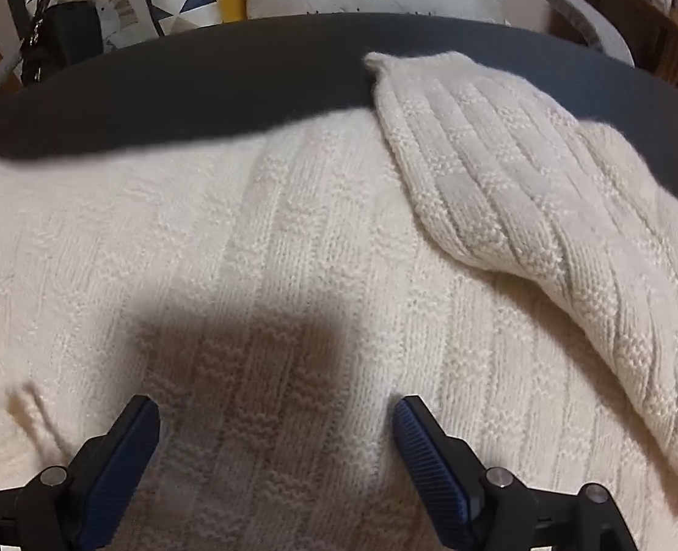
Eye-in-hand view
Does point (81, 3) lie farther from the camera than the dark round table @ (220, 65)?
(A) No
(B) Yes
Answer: B
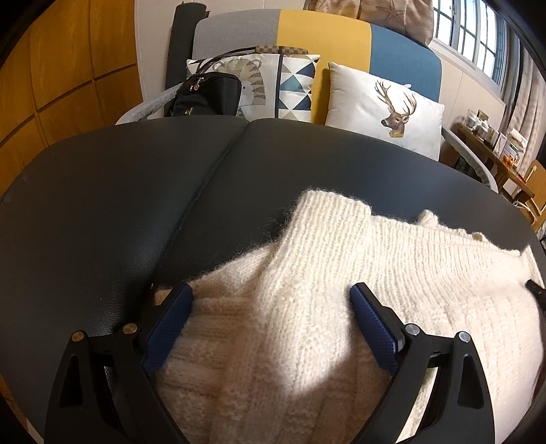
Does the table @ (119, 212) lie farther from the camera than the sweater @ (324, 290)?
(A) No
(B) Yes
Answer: B
